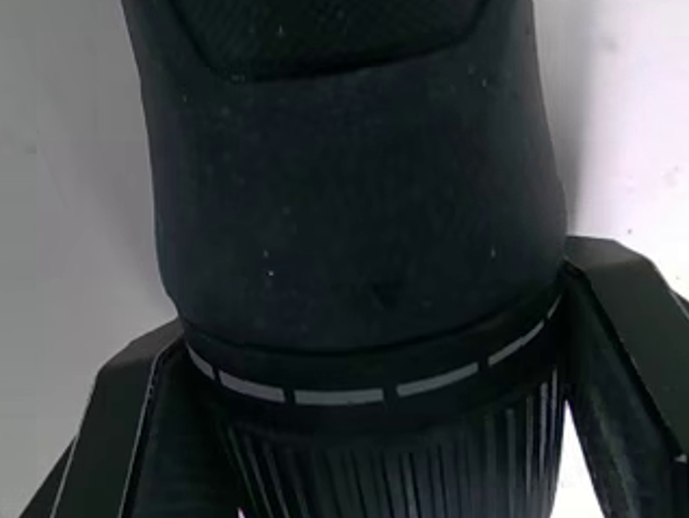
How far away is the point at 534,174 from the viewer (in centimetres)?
7.5

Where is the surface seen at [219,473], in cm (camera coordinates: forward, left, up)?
(8.5, 1.3, -2.1)

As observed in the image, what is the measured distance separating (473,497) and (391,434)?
13 mm

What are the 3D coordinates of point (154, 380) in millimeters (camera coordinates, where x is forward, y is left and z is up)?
(75, 17, -11)

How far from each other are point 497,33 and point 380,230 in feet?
0.061

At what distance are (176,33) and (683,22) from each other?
6.0cm

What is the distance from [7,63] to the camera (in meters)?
0.089

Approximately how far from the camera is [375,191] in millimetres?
70

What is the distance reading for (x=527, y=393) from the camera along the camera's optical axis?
8.1 cm

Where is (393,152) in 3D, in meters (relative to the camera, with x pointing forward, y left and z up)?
(0.069, -0.004, 0.009)

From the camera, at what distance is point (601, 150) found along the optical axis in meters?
0.102

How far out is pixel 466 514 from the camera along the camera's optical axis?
8.6 centimetres

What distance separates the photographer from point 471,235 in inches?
2.86

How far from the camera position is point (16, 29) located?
0.087 meters

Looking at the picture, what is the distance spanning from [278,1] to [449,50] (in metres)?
0.014

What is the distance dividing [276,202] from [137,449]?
0.076 ft

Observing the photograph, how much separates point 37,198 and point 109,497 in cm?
4.5

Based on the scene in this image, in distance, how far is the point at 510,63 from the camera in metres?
0.071
